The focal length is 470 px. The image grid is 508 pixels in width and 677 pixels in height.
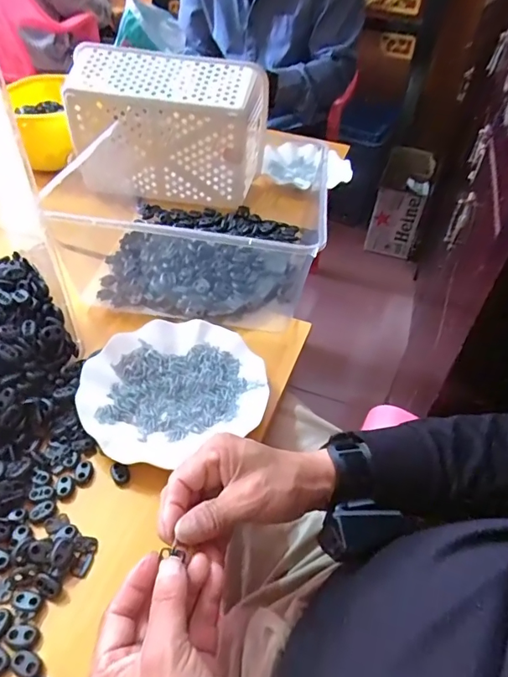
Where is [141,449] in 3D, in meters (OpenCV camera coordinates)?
(-0.102, 0.100, 0.424)

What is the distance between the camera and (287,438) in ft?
1.607

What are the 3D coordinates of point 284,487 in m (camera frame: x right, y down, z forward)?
(0.022, 0.108, 0.339)

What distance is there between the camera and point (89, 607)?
0.342 meters

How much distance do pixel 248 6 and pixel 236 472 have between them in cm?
122.7

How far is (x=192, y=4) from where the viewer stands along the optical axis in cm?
125.7

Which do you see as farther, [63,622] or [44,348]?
[44,348]

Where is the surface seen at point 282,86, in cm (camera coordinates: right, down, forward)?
(6.7, -58.6, 109.1)

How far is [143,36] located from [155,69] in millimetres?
1031

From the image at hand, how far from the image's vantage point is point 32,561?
352mm

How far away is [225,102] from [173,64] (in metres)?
0.110

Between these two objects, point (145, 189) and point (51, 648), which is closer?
point (51, 648)

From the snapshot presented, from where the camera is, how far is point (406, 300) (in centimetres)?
142.2

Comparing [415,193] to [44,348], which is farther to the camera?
[415,193]

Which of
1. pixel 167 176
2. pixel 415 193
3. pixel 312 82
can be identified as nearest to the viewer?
pixel 167 176

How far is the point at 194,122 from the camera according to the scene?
2.241 ft

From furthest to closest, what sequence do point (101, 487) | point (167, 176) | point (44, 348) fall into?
point (167, 176) → point (44, 348) → point (101, 487)

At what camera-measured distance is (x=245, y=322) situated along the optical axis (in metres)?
0.561

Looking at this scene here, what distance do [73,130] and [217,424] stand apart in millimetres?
532

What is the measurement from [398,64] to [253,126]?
0.938 m

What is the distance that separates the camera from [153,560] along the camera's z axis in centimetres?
31.6

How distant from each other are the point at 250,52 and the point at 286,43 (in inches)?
4.50

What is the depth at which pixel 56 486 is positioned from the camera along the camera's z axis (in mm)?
404
